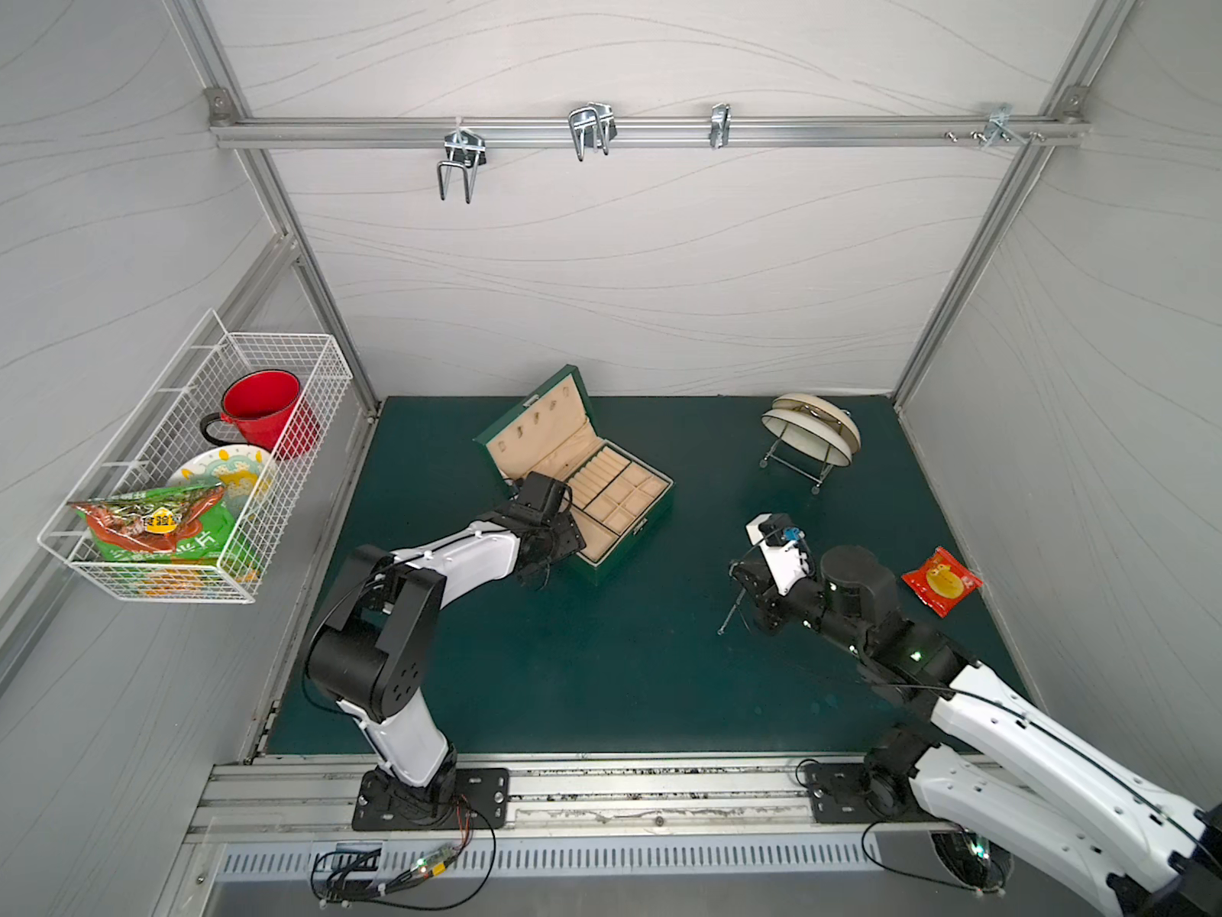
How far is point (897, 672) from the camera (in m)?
0.55
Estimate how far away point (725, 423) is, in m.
1.08
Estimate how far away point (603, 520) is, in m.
0.98
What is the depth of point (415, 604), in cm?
48.1
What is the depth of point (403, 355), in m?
1.18
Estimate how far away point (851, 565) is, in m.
0.58
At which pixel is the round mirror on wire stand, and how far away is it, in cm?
(815, 436), 94.4 cm
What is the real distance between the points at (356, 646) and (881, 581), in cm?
50.1
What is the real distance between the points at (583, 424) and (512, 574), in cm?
43.1
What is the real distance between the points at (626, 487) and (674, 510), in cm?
11.7
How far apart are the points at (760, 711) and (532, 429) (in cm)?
57.6
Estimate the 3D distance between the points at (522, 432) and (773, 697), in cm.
57.7
